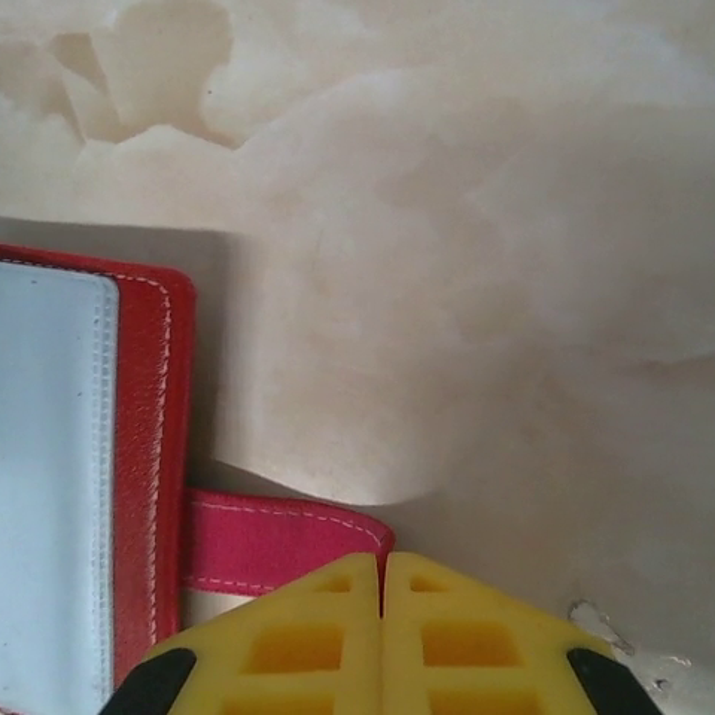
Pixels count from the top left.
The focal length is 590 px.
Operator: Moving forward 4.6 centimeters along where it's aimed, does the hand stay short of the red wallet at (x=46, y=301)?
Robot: Nope
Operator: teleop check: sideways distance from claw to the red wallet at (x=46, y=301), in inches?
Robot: left by 2.3
